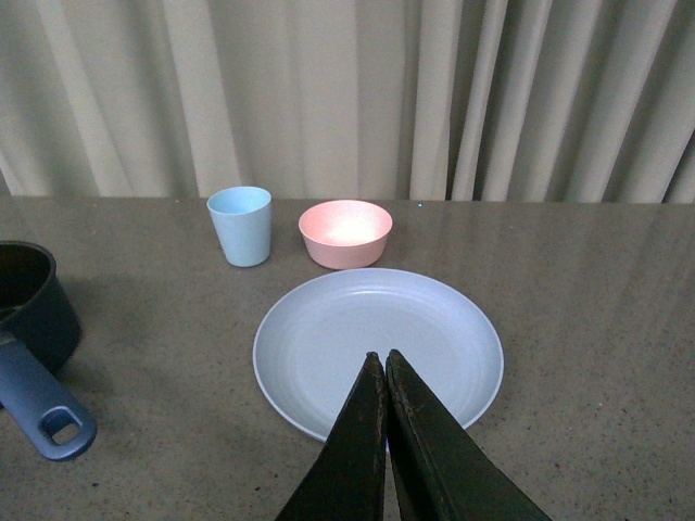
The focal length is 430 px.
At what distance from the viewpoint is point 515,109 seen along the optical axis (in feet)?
2.014

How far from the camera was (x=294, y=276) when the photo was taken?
0.546 meters

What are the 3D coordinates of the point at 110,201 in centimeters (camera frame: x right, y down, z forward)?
(-41.0, -11.1, 74.2)

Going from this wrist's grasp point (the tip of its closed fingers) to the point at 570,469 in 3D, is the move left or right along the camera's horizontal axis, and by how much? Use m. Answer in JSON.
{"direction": "right", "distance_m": 0.162}

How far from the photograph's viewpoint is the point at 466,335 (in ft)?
1.411

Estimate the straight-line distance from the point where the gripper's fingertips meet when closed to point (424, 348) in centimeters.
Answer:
33.7

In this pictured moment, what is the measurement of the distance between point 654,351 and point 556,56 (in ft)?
1.331

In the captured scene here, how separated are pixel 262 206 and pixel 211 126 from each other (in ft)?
0.782

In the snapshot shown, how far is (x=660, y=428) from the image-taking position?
357mm

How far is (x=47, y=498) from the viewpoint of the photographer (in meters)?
0.309

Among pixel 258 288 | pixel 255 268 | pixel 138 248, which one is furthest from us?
pixel 138 248

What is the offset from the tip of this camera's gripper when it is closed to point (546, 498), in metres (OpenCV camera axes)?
(0.135, 0.145, 0.207)

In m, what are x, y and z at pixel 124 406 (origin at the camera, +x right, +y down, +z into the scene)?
(-0.196, 0.124, 0.377)

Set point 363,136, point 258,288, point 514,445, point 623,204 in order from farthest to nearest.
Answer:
point 623,204 > point 363,136 > point 258,288 > point 514,445

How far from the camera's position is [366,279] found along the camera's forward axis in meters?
0.496

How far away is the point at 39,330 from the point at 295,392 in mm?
240

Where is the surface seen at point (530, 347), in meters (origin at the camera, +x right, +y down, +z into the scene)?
(0.185, 0.083, 0.437)

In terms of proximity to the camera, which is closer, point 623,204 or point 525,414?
point 525,414

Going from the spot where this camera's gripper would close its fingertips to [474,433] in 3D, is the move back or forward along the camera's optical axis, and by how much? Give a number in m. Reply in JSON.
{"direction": "forward", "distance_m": 0.252}

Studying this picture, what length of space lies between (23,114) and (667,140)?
99.9 cm

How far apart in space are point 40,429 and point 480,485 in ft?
0.962

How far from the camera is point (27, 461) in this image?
1.091ft

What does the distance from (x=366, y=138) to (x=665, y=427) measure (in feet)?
1.680

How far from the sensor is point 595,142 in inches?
26.26

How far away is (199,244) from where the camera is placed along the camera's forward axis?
2.015 ft

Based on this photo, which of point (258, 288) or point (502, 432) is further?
point (258, 288)
